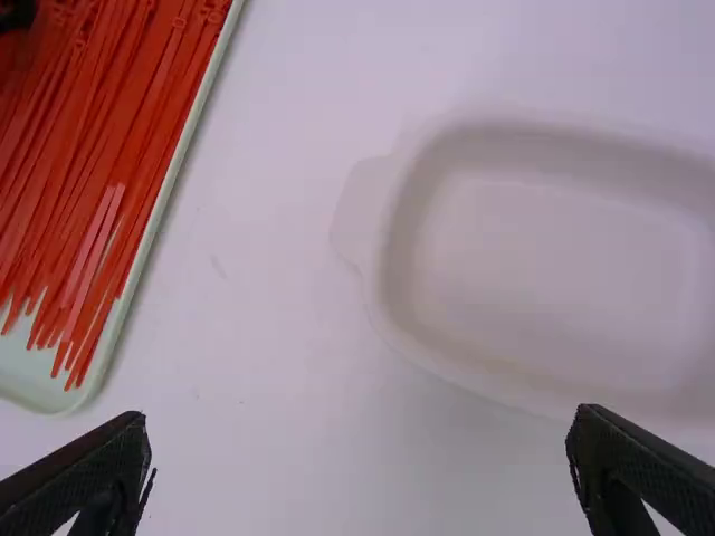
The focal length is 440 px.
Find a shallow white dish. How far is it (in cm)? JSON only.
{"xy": [534, 257], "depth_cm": 24.6}
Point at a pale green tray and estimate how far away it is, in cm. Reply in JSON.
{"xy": [28, 385], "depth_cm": 29.1}
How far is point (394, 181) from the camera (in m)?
0.229
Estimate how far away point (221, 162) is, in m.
0.298
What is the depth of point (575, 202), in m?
0.248
